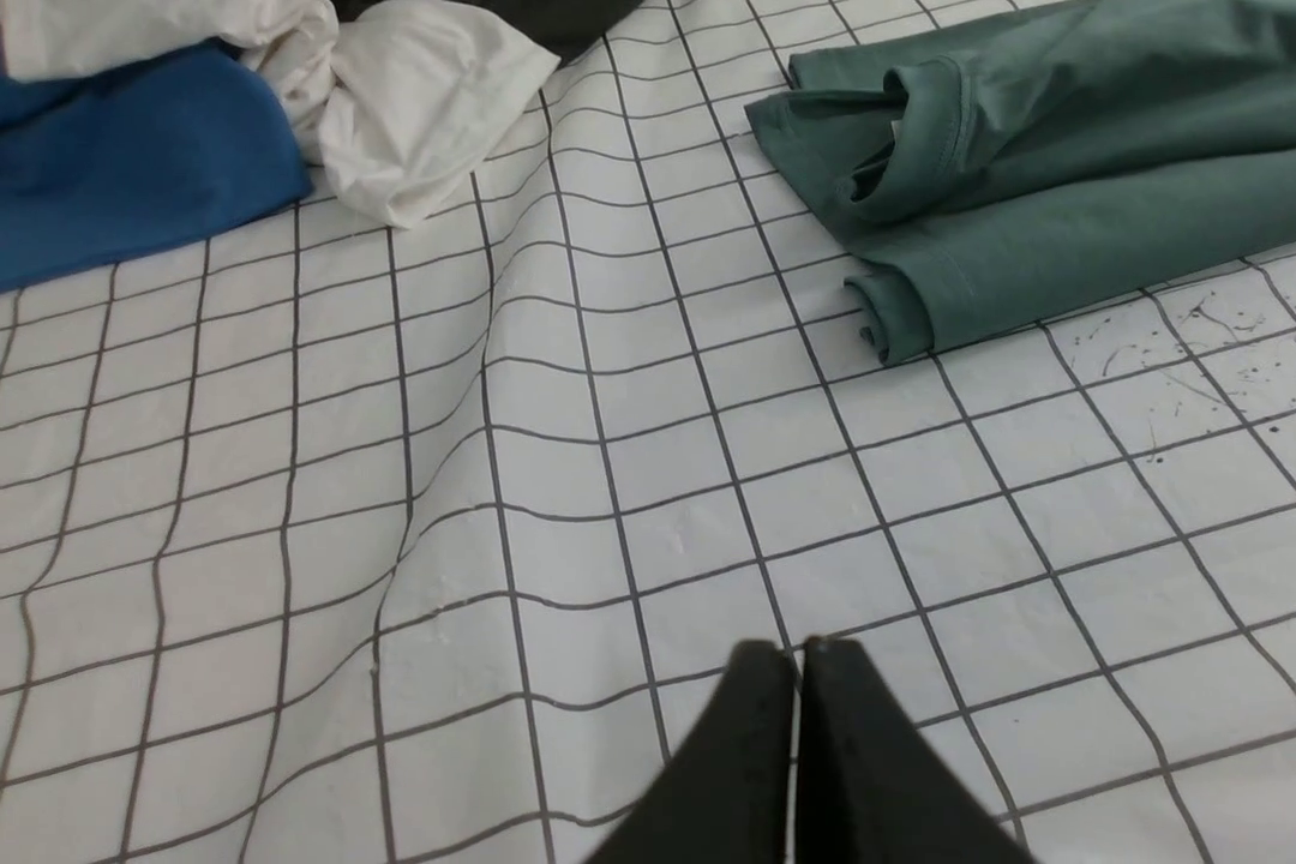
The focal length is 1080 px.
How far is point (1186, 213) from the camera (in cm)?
45.5
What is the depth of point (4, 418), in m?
0.50
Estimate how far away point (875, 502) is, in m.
0.41
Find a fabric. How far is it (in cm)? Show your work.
Pixel: (151, 160)
Edge pixels: (113, 71), (158, 250)
Size in pixels = √((158 − 113)² + (250 − 71)²) = 185 px
Physical size ≈ 10.2 cm
Distance from the camera = focal length × physical size / size in pixels = 1080 × 10.2 / 185 = 59.5 cm
